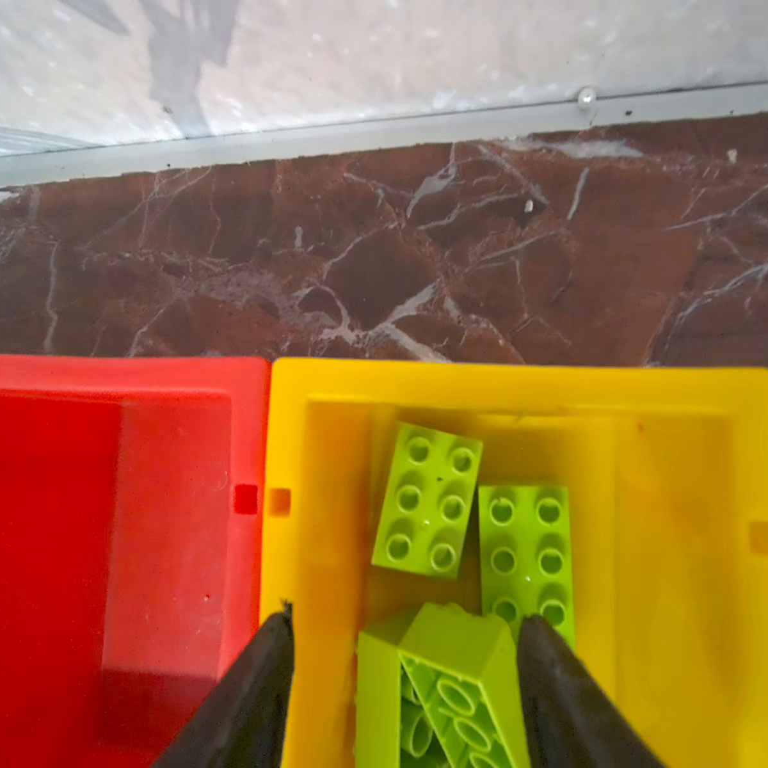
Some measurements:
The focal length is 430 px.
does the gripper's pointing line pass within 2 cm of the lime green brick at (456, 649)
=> No
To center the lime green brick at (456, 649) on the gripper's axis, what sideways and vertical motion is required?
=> Right by 1.7 cm and down by 3.9 cm
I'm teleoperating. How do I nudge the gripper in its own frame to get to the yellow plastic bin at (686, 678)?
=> Right by 7.5 cm, down by 2.7 cm and forward by 0.7 cm
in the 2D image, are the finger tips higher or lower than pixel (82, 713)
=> Higher
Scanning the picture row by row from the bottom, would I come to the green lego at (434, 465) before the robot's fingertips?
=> No
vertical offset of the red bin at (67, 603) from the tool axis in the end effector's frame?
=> Down by 6.7 cm
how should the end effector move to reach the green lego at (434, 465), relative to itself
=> Right by 1.0 cm, up by 0.3 cm and forward by 5.3 cm
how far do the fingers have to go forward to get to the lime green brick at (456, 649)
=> 2.3 cm
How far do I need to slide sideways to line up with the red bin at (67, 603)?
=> Left by 13.9 cm
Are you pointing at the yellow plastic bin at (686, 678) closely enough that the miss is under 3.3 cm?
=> No
